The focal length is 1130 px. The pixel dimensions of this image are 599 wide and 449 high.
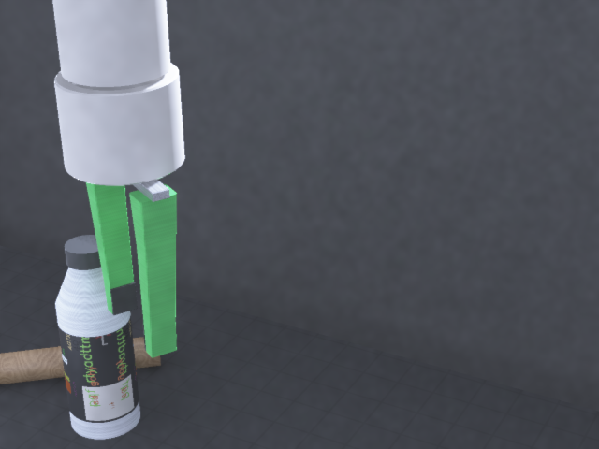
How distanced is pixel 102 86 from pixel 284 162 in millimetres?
366

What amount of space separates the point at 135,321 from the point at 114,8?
0.43m

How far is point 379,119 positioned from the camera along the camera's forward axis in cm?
92.3

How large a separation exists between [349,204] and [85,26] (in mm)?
395

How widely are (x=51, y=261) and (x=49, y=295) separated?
6.7 cm

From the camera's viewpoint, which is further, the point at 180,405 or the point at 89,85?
the point at 180,405

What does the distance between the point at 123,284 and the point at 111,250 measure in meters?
0.03

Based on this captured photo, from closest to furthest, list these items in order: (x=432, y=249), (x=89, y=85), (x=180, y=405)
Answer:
(x=89, y=85), (x=180, y=405), (x=432, y=249)

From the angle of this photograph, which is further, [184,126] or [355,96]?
[184,126]

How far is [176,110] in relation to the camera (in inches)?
26.22

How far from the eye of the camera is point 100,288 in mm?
802

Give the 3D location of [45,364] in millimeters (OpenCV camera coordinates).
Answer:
(-203, 112, 905)

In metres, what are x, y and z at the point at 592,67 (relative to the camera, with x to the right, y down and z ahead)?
(0.212, -0.113, 0.817)

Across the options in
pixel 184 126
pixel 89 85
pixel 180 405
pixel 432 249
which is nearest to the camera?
pixel 89 85

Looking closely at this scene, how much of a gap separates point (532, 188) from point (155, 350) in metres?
0.34

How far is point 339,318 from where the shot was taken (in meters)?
1.03

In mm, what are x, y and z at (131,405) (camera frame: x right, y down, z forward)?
(-126, 136, 850)

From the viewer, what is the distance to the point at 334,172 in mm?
967

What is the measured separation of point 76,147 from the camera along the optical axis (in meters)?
0.66

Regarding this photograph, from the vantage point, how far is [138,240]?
0.68 meters

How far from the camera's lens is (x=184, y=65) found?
1000 millimetres

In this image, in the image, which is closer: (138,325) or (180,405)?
(180,405)

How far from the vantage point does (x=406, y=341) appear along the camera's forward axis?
3.285 ft
